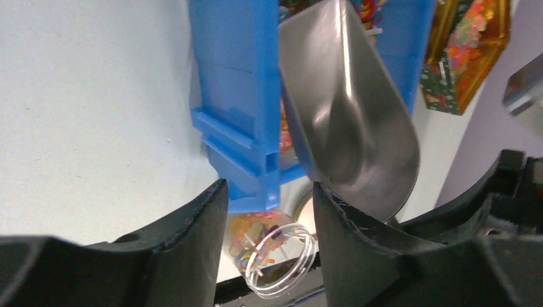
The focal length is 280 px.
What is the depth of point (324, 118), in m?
0.191
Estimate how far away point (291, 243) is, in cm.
38.2
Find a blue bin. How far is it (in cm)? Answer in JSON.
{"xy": [236, 118], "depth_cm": 17.6}
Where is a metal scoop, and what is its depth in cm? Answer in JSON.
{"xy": [355, 143], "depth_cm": 20.3}
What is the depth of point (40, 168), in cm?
18.2
